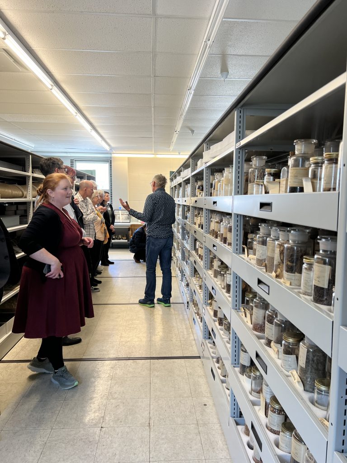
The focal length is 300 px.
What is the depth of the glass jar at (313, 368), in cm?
99.8
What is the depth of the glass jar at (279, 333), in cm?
124.3
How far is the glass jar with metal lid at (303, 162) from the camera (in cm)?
111.0
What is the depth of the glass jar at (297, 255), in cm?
114.6
